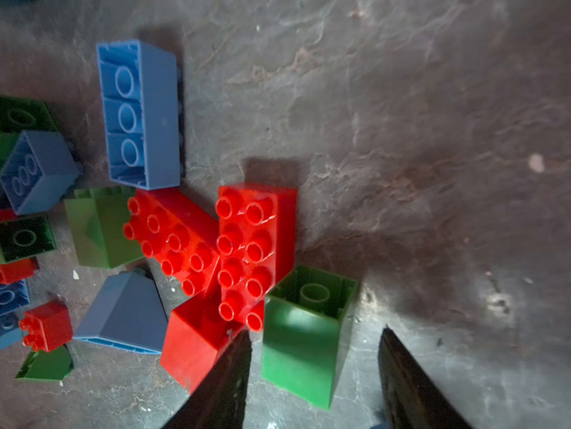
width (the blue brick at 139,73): 3.9 cm
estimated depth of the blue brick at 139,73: 11.8 cm
